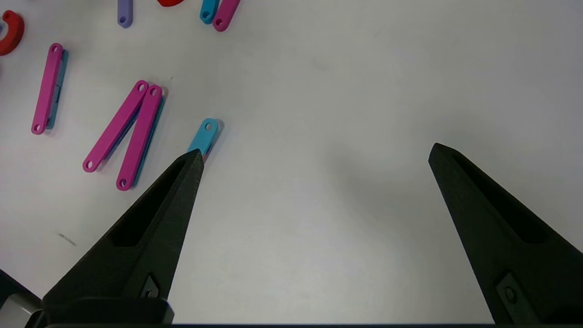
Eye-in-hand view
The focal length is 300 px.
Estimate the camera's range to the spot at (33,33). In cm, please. About 44.0cm
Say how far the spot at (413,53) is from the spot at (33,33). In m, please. About 0.535m
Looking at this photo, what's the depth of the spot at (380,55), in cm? About 30.6cm
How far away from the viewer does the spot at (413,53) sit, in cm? About 29.9cm
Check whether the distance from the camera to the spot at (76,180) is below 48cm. Yes
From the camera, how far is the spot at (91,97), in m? About 0.388m
